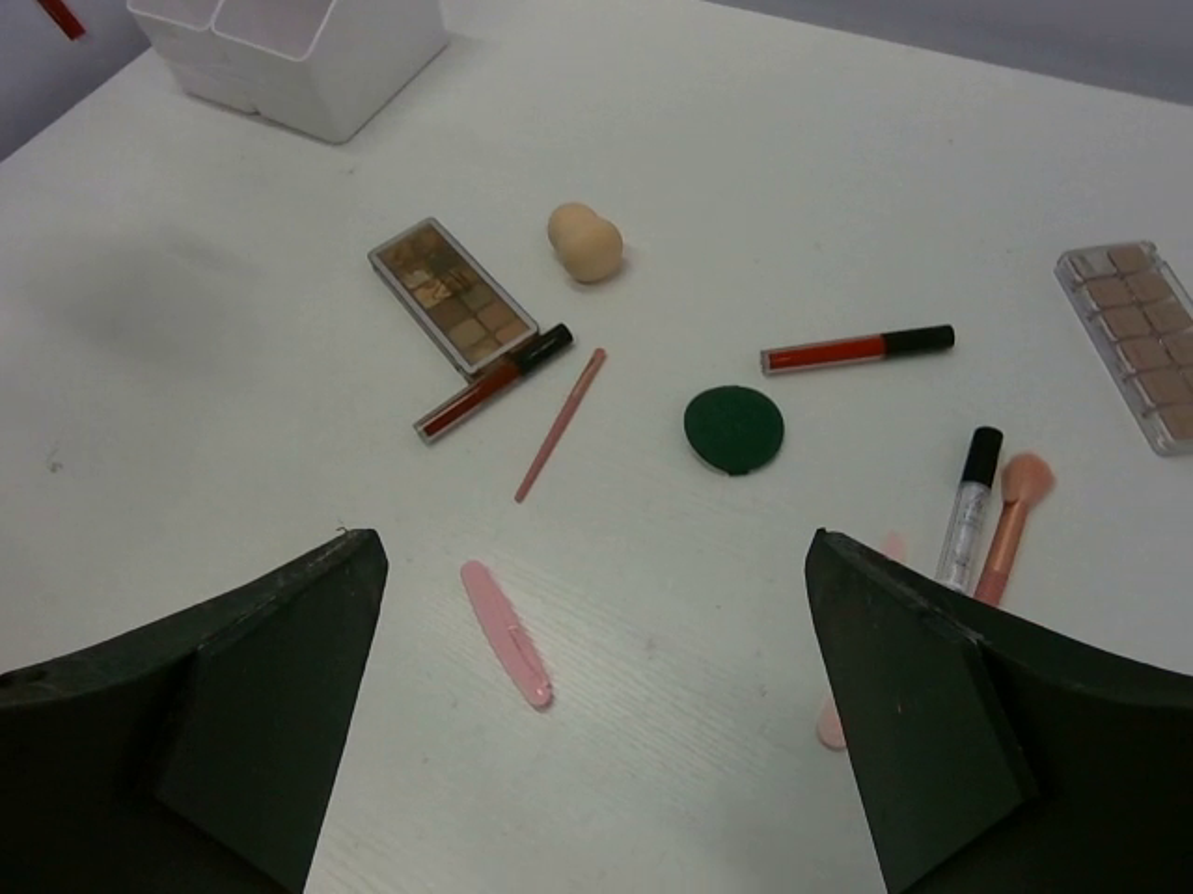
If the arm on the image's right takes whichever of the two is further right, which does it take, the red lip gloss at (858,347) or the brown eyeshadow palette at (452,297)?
The red lip gloss.
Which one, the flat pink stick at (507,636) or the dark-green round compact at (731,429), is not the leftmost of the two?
The dark-green round compact.
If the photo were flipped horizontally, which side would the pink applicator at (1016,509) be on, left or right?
Left.
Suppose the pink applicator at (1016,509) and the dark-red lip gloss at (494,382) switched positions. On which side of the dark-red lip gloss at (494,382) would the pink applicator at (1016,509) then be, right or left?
Left.
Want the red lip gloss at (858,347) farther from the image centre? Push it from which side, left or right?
Left.
